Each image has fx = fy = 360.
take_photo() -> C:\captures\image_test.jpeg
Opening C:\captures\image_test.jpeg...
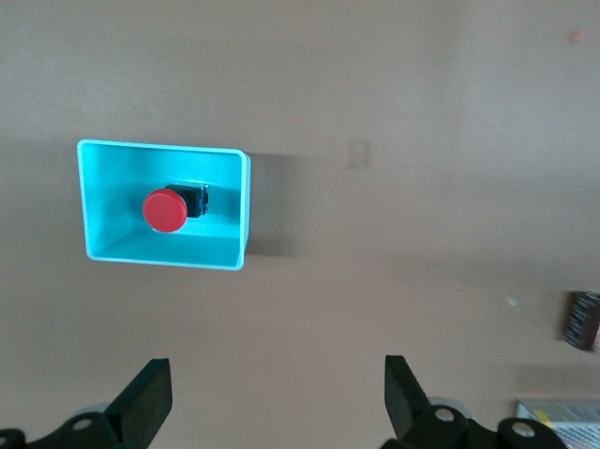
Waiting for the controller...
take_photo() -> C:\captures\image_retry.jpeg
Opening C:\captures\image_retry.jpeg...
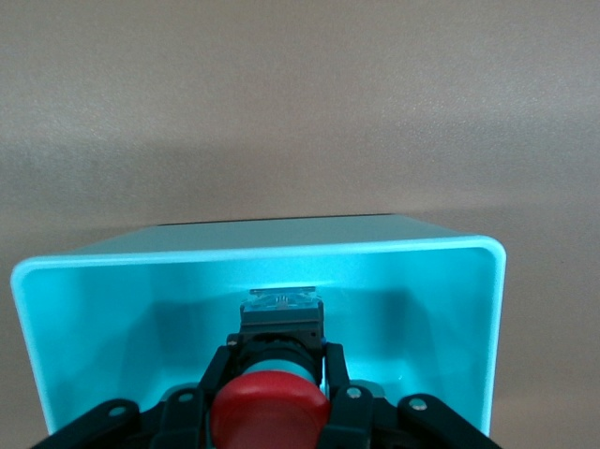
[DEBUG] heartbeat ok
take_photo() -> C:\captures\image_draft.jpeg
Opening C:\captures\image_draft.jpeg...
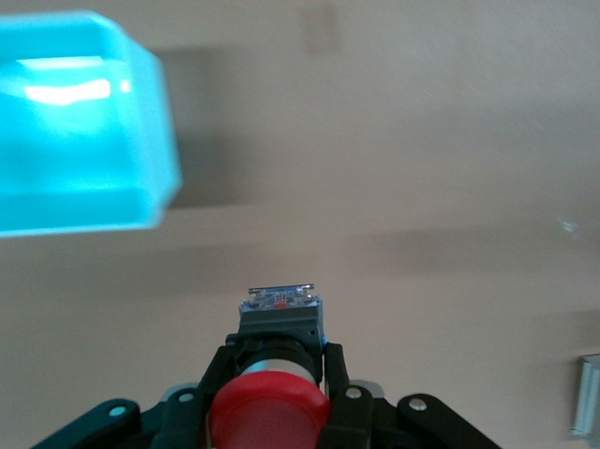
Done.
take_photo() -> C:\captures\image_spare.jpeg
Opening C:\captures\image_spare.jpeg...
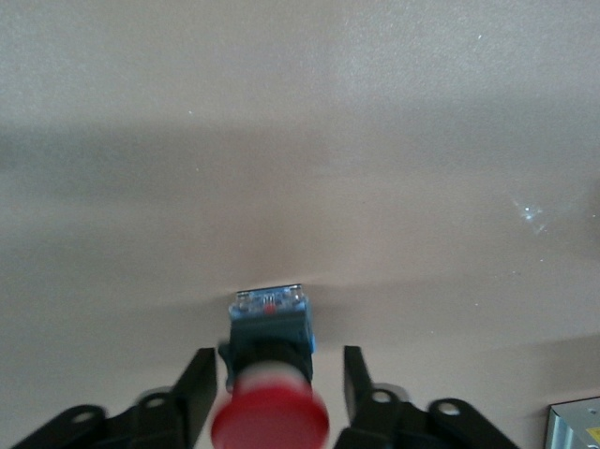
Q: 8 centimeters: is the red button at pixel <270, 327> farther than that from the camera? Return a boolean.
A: True
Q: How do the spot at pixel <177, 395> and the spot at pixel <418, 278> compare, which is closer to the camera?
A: The spot at pixel <177, 395> sits closer.
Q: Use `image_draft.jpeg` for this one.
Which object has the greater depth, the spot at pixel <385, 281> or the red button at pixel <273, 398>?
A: The spot at pixel <385, 281> is the more distant one.
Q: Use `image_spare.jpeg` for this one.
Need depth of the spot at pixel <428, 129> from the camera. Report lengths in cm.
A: About 16.2 centimeters.
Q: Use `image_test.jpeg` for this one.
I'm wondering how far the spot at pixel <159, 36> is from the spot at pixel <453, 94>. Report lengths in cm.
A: approx 29.2 centimeters
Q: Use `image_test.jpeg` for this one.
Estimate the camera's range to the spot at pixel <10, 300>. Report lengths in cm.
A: Roughly 43.1 centimeters from the viewpoint.
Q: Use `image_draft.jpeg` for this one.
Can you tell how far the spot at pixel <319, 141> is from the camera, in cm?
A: Looks like 26.6 centimeters.
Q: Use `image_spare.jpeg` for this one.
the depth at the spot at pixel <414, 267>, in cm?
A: About 18.6 centimeters from the camera.
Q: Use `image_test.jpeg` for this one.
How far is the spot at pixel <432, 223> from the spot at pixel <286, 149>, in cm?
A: roughly 17.6 centimeters
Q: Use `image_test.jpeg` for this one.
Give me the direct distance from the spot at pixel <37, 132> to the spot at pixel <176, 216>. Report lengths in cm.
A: Roughly 19.7 centimeters in a straight line.
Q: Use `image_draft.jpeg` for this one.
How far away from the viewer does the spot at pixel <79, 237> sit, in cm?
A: That's 28.9 centimeters.
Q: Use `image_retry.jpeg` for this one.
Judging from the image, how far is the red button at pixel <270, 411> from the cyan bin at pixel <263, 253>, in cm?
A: About 5.1 centimeters apart.
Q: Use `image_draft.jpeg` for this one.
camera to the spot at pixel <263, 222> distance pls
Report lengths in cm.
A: Depth: 28.7 centimeters.
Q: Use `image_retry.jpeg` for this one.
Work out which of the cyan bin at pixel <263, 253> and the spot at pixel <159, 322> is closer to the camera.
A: The cyan bin at pixel <263, 253>.
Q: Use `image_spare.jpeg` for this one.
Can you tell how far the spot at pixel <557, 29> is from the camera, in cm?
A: Depth: 15.2 centimeters.
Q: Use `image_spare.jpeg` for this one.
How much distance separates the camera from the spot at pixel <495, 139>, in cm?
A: The depth is 16.6 centimeters.
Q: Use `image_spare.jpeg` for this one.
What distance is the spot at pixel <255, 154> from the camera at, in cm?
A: 15.9 centimeters.
